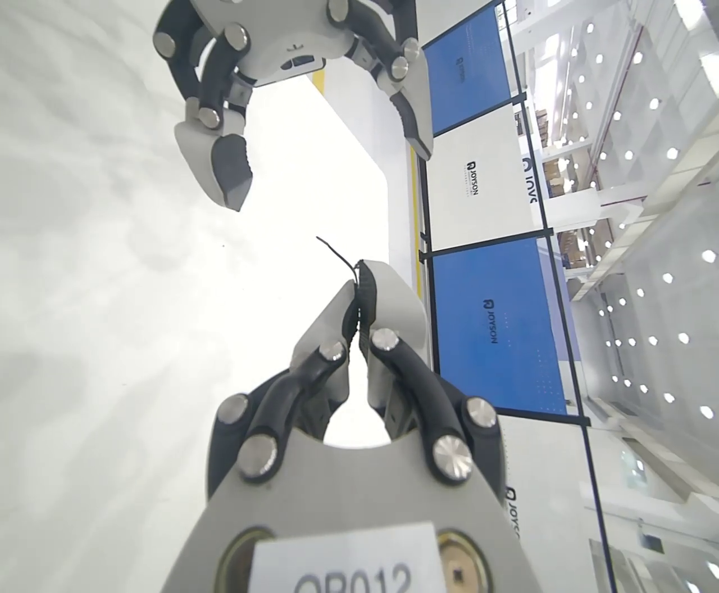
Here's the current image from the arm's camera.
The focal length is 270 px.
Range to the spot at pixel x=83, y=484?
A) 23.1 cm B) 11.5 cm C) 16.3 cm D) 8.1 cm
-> C) 16.3 cm
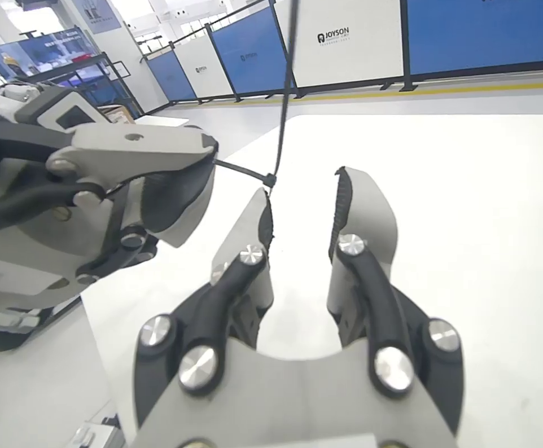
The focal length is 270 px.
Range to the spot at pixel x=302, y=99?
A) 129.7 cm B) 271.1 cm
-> B) 271.1 cm
